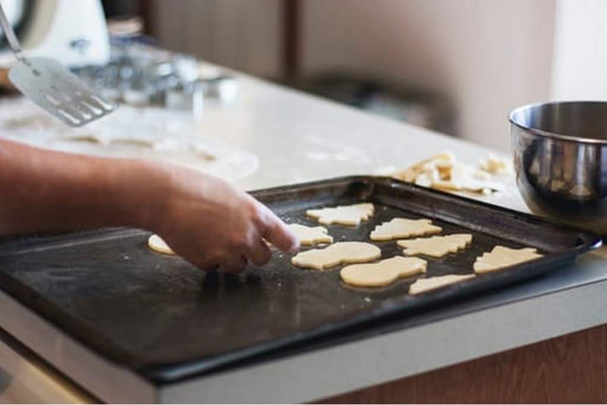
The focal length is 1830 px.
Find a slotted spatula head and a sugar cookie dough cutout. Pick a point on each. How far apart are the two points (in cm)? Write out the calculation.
Slotted spatula head: at (58, 91), depth: about 180.8 cm
Sugar cookie dough cutout: at (336, 255), depth: about 141.4 cm
Gap across the image: about 30.7 cm
Depth gap = 180.8 - 141.4 = 39.4 cm
Straight-line distance = sqrt(gap across the image^2 + depth gap^2) = sqrt(30.7^2 + 39.4^2) = 49.9 cm
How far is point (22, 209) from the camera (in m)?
1.291
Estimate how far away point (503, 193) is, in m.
1.662
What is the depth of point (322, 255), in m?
1.415
